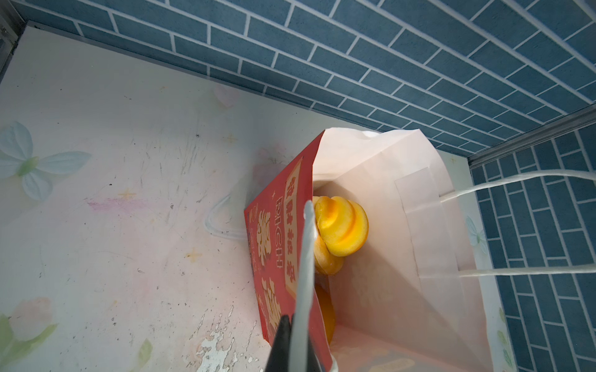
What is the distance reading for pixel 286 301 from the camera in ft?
0.569

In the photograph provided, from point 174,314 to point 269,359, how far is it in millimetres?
320

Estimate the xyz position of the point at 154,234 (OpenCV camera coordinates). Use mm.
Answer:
(-217, 47, 333)

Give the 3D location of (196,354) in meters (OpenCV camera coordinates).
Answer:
(-0.141, 0.214, 0.315)

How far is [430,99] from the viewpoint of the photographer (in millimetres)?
505

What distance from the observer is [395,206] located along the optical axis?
233 millimetres

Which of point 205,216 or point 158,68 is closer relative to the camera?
point 205,216

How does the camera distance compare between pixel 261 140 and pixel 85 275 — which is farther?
pixel 261 140

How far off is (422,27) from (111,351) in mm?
663

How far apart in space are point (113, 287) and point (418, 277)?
0.396 metres

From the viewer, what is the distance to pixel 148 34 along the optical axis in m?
0.373

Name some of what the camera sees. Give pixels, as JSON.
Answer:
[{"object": "pale blurred strip", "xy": [304, 257]}]

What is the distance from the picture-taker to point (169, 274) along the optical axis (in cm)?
32.8

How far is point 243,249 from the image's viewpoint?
376 millimetres

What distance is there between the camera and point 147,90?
38.5cm

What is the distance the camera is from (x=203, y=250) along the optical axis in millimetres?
353

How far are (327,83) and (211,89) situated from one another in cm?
24.7

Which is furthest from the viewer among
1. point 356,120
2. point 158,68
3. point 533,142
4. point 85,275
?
point 533,142
